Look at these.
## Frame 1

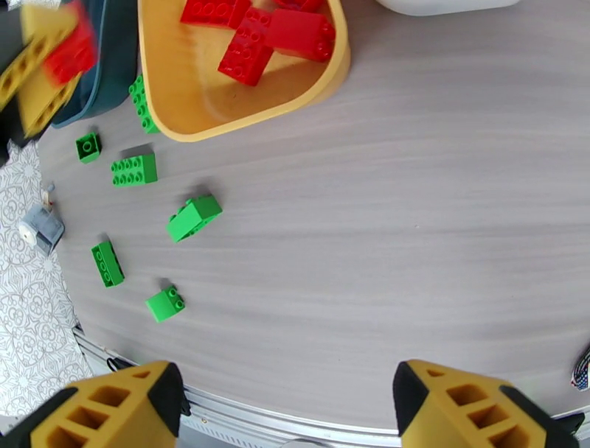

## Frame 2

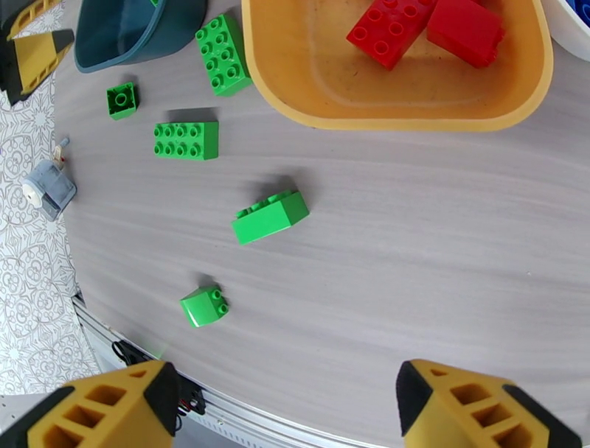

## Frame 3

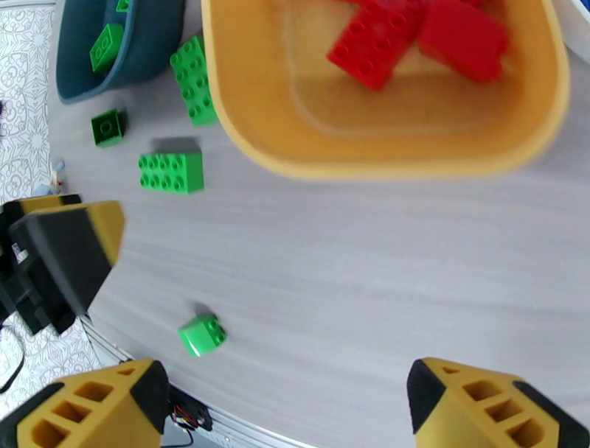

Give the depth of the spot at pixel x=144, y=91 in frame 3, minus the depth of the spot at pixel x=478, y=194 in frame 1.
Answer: 5.4 centimetres
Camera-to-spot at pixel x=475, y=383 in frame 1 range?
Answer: 6.7 centimetres
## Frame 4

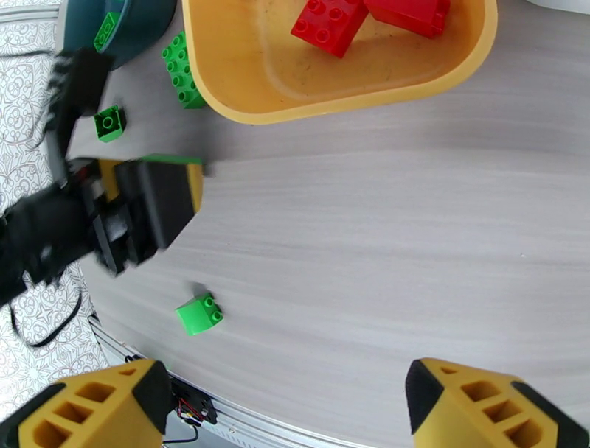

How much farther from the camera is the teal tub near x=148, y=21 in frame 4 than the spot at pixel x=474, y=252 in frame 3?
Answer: 3.0 centimetres
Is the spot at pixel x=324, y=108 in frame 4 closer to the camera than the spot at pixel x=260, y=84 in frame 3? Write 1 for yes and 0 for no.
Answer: 1
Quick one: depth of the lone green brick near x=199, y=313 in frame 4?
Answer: 29.1 centimetres
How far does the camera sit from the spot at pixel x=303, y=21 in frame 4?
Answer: 15.3 centimetres
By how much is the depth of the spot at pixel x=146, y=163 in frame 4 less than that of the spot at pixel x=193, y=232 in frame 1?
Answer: 13.8 centimetres
